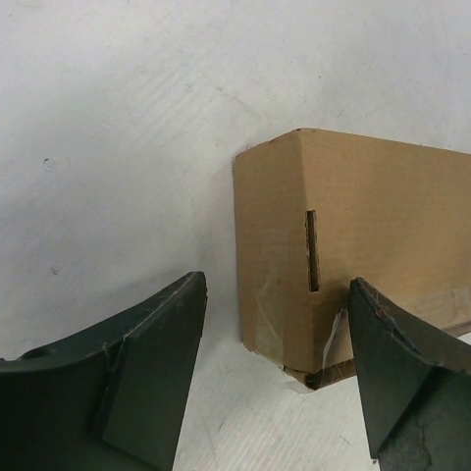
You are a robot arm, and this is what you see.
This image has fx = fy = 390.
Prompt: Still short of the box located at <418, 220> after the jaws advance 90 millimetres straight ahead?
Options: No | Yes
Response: No

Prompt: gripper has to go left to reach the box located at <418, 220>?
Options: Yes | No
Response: No

